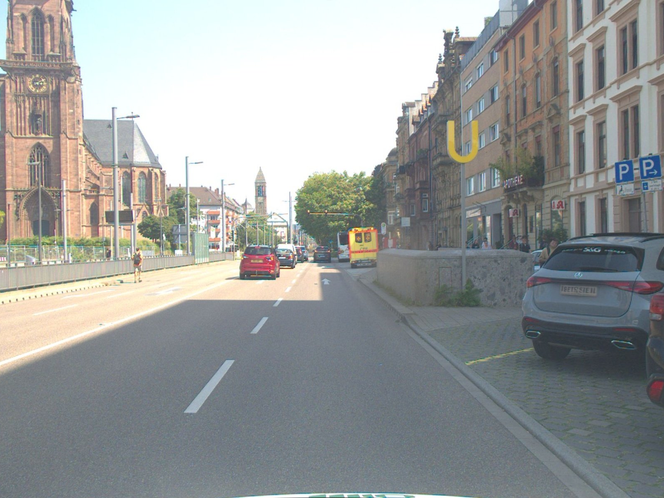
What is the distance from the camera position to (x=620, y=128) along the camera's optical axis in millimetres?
29865

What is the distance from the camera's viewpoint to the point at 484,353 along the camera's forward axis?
31.9 ft

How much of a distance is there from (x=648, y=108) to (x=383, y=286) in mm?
13187

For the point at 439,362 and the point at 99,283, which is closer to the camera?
the point at 439,362

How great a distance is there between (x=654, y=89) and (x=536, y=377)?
23.3 m

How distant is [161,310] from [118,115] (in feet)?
75.2

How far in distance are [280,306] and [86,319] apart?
16.3 ft

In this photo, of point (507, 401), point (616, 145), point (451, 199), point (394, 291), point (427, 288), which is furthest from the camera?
point (451, 199)

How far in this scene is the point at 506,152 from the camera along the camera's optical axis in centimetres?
4793

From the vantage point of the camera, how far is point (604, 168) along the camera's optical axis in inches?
1250

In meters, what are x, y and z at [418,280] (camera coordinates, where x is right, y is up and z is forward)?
(2.18, -0.76, 16.93)

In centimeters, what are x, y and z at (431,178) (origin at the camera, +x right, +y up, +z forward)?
(1181, 800, 7950)

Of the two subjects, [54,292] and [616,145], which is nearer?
[54,292]

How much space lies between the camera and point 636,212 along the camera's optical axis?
29.3 meters

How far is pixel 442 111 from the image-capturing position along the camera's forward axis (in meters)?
73.2

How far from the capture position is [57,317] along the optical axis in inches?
626

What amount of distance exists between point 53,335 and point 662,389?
10045 mm

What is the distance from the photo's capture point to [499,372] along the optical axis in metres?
8.19

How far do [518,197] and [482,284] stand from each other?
90.8ft

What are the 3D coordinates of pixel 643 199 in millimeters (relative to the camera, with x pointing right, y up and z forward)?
(12897, 1938, 27877)

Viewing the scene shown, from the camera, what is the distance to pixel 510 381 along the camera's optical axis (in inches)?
303

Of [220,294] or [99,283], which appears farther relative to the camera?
[99,283]

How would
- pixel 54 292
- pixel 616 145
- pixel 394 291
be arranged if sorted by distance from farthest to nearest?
pixel 616 145 → pixel 54 292 → pixel 394 291
